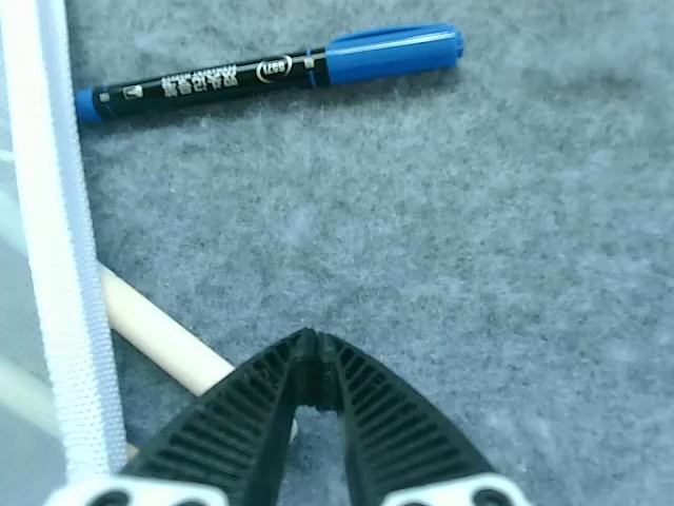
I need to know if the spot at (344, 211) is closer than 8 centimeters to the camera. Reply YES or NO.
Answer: NO
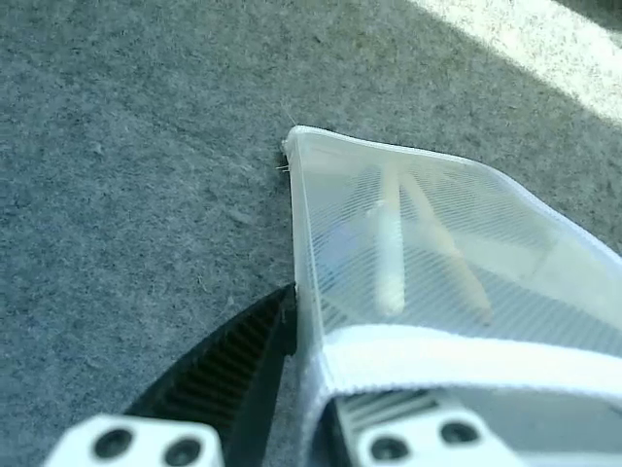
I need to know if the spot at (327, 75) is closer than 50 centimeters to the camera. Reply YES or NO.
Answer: YES
